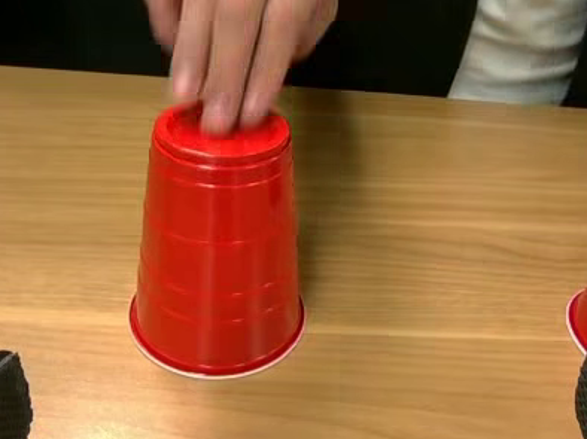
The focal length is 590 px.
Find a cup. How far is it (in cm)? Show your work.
Position in the image: (218, 313)
Endpoints: (210, 376), (237, 131)
Size in the image = √((237 - 210)² + (376 - 131)²) = 246 px
Actual size ≈ 11.9 cm
Depth = focal length · actual size / size in the image = 590 · 11.9 / 246 = 28.5 cm
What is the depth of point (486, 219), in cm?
42.6
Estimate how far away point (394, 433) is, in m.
0.264
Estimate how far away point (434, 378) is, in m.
0.293
